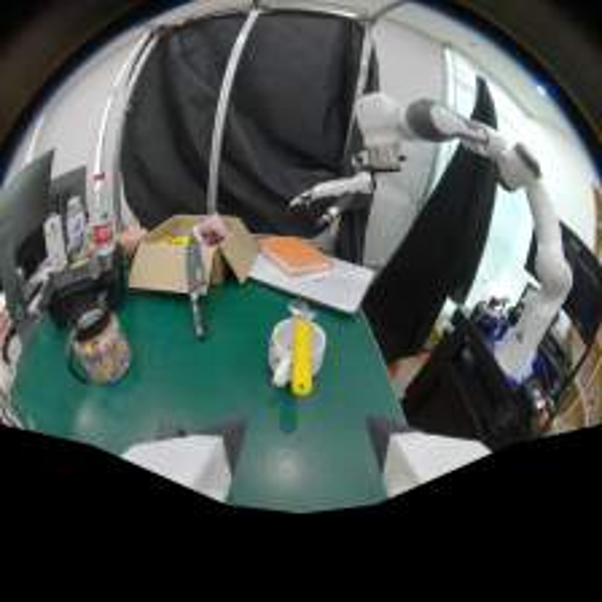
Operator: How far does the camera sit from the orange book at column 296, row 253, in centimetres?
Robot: 73.5 cm.
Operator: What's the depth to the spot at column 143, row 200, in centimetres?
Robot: 79.1 cm.
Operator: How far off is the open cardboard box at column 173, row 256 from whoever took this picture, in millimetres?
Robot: 509 mm.
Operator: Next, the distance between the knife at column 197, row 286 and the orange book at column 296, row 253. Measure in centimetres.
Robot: 35.5 cm.
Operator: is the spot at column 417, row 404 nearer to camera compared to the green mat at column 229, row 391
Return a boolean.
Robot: False
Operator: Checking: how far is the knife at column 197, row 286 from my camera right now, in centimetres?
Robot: 47.7 cm.
